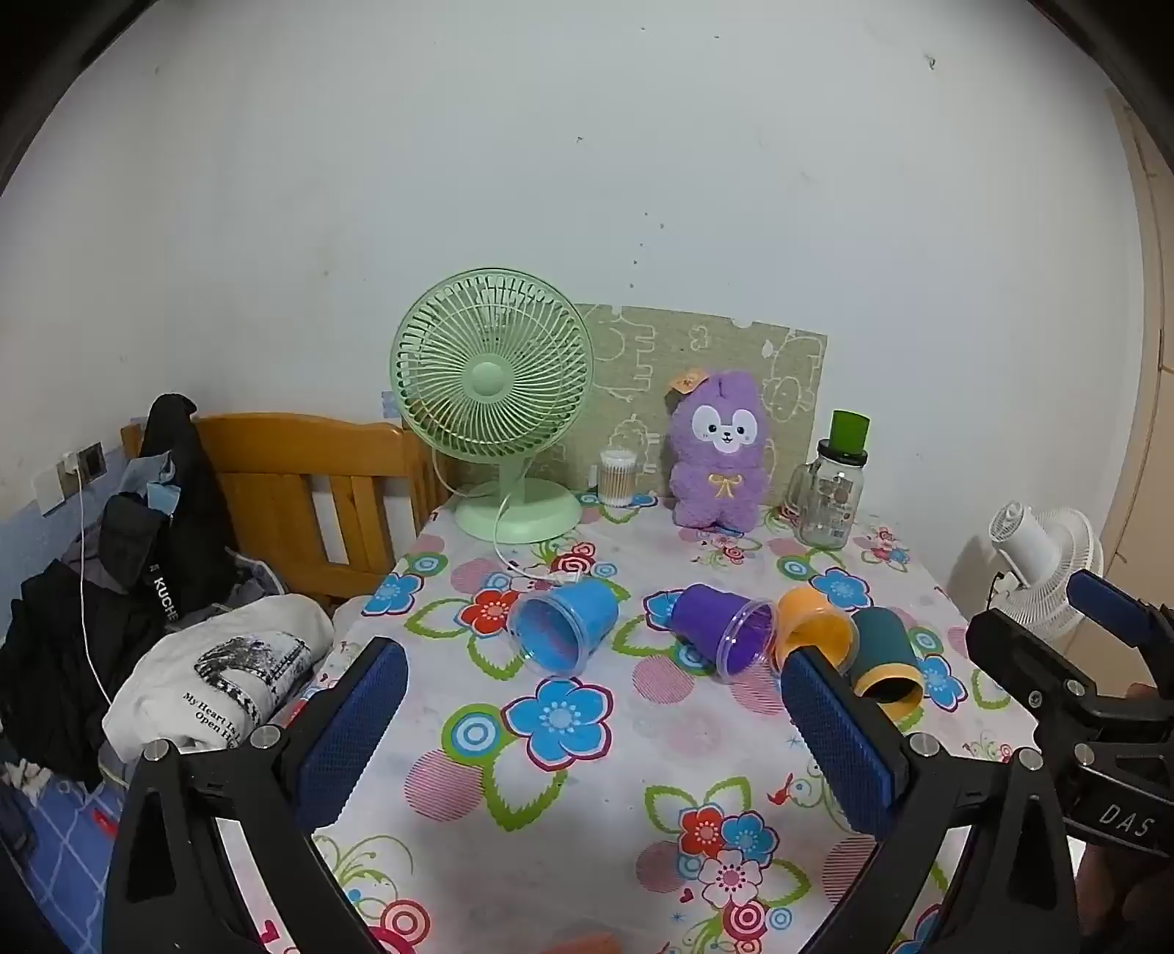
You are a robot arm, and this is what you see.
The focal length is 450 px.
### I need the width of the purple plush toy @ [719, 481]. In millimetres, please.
122 millimetres

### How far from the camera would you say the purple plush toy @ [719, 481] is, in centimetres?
59 centimetres

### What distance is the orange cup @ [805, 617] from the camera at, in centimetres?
37 centimetres

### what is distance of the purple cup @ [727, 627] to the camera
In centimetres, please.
34 centimetres

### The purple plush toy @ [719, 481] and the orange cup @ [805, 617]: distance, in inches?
10 inches

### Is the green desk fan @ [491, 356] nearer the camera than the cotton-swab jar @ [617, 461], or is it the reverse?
the green desk fan

